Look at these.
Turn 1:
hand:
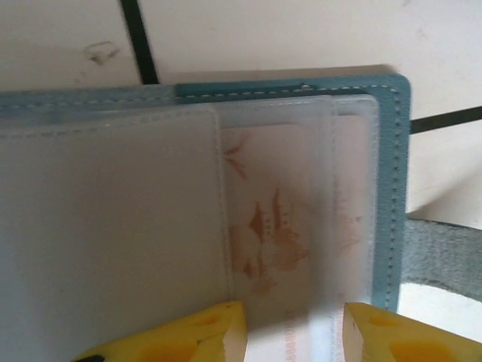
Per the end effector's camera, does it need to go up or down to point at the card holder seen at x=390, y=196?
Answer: up
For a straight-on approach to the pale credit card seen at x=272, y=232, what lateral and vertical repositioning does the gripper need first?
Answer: left: 0.5 cm; up: 2.3 cm
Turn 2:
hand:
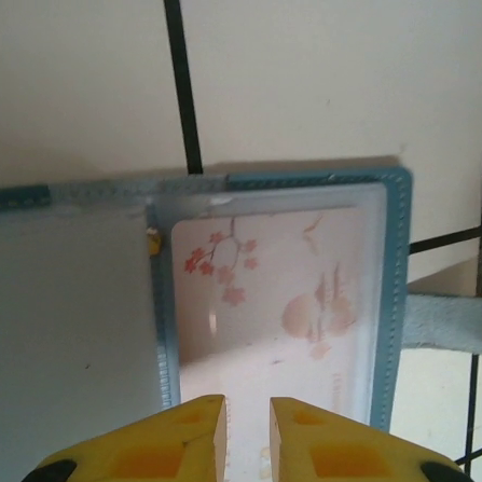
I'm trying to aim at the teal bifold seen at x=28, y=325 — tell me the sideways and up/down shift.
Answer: left: 5.3 cm; up: 1.3 cm
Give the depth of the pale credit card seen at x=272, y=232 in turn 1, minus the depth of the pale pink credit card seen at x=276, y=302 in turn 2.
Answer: -2.7 cm
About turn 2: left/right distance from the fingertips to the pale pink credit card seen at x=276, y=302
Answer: right: 0.8 cm
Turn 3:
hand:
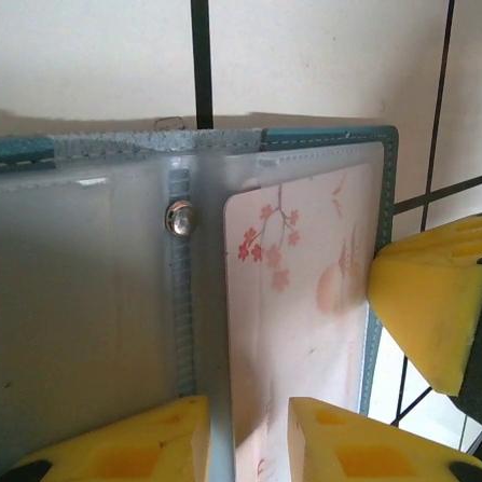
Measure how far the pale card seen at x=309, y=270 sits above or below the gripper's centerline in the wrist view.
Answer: up: 2.4 cm
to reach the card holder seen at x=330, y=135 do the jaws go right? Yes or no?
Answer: yes
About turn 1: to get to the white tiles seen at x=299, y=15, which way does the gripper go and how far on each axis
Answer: right: 0.1 cm; up: 7.1 cm; forward: 2.3 cm
